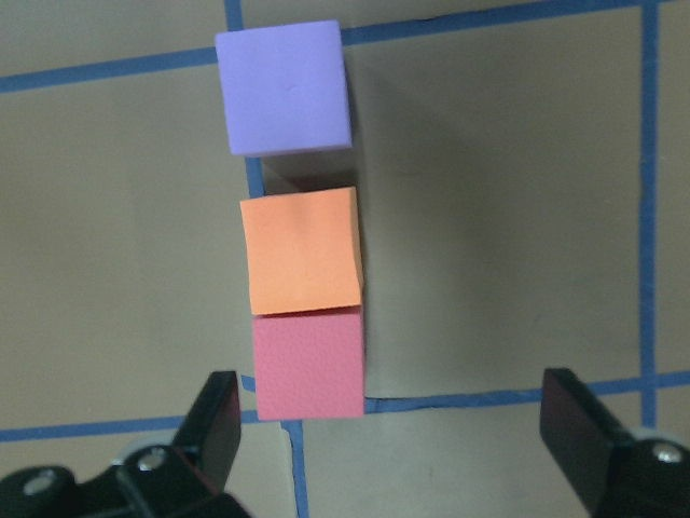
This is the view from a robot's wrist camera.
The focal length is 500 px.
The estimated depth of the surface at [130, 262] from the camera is 33.3 cm.
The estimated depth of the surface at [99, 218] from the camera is 32.8 cm.
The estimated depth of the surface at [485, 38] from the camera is 29.8 cm.
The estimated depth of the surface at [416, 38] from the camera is 30.0 cm.
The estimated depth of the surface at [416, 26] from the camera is 29.8 cm.
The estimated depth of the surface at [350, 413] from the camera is 28.2 cm.
